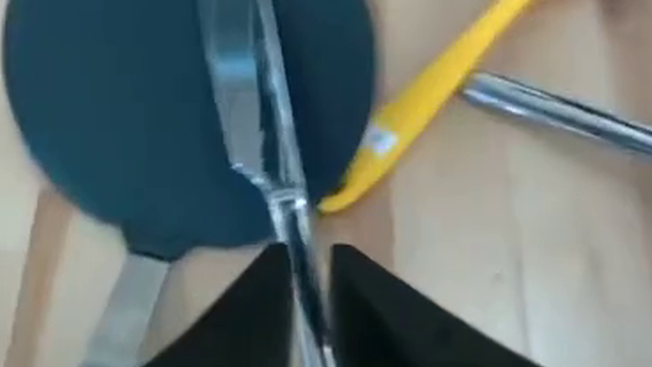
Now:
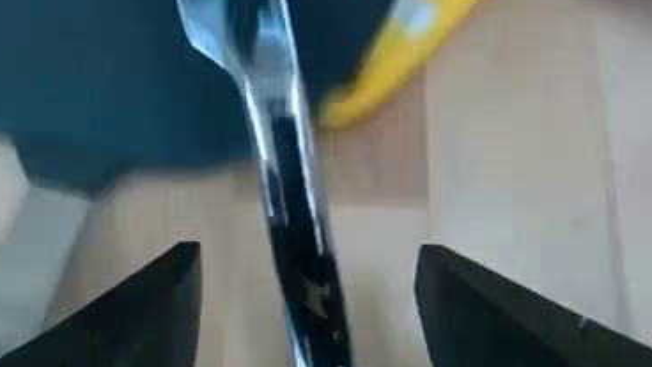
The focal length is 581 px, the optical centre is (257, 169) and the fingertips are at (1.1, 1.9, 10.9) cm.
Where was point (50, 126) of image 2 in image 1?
[147, 218]
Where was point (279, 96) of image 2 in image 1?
[291, 203]
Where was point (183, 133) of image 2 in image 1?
[232, 222]
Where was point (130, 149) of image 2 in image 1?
[197, 233]
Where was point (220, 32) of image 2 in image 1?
[255, 168]
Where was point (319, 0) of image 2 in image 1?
[316, 140]
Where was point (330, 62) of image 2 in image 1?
[324, 178]
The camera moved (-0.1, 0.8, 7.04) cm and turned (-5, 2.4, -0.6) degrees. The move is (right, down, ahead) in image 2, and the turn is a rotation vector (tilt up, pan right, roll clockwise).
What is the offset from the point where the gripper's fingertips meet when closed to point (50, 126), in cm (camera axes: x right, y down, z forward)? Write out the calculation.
In image 1: (147, 218)
Lens distortion: small
With the camera's turn undone = (147, 218) rotated by (5, -2.4, 0.6) degrees = (122, 166)
Shift in x = 122 − 50 = 72 px
Pixels from centre = 122 − 257 = -135 px
Depth = (focal length × move right − pixels from centre × move ahead) ÷ shift = (581 × (-0.1) − (-135) × 7.04) ÷ 72 = (-58.1 − (-950.4)) ÷ 72 = 892.3 ÷ 72 = 12.4 cm
Right of the camera = (x − centre x) × depth ÷ focal length = (50 − 257) × 12.4 ÷ 581 = -4.4 cm
Down from the camera = (y − centre y) × depth ÷ focal length = (126 − 169) × 12.4 ÷ 581 = -0.9 cm
From the fingertips = (right, down, depth) − fingertips = (-4.4, -0.9, 12.4) − (1.1, 1.9, 10.9) = (-5.5, -2.8, 1.5) cm
If I closed now, would that point be between the fingertips? no
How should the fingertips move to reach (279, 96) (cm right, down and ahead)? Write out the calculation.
In image 1: (291, 203)
Lens distortion: small
With the camera's turn undone = (291, 203) rotated by (5, -2.4, 0.6) degrees = (266, 152)
Shift in y = 152 − 96 = 56 px
Pixels from centre = 152 − 169 = -17 px
Depth = (focal length × move down − pixels from centre × move ahead) ÷ shift = (581 × 0.8 − (-17) × 7.04) ÷ 56 = (464.8 − (-119.68)) ÷ 56 = 584.48 ÷ 56 = 10.4 cm
Right of the camera = (x − centre x) × depth ÷ focal length = (279 − 257) × 10.4 ÷ 581 = 0.4 cm
Down from the camera = (y − centre y) × depth ÷ focal length = (96 − 169) × 10.4 ÷ 581 = -1.3 cm
From the fingertips = (right, down, depth) − fingertips = (0.4, -1.3, 10.4) − (1.1, 1.9, 10.9) = (-0.7, -3.2, -0.5) cm
If I closed now, would that point be between the fingertips? no
